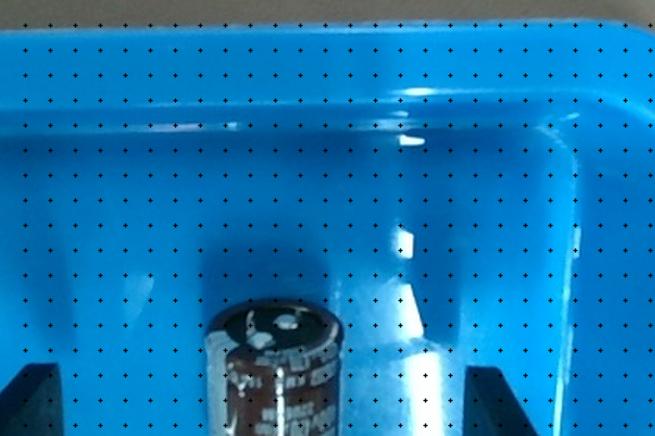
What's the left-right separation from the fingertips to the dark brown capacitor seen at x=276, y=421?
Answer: Right: 0.4cm
